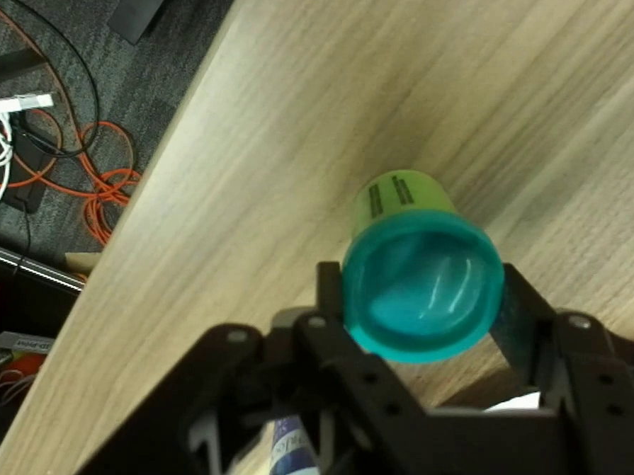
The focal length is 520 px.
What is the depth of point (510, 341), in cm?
14.7
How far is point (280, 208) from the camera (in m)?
0.20
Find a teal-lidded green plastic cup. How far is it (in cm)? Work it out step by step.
Position in the image: (423, 270)
Edge pixels: (346, 254), (503, 286)
Size in the image = √((503 - 346)² + (286 - 254)²) = 160 px
Real size ≈ 4.7 cm
Distance = focal length × real size / size in the image = 520 × 4.7 / 160 = 15.3 cm
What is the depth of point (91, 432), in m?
0.26
